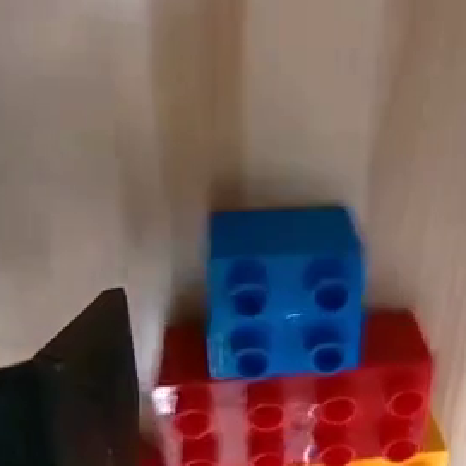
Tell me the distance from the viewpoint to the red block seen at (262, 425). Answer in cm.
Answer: 12.5
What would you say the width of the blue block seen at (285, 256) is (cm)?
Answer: 3.0
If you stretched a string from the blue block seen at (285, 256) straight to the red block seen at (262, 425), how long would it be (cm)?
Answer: 4.3
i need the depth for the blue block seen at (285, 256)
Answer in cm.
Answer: 10.8
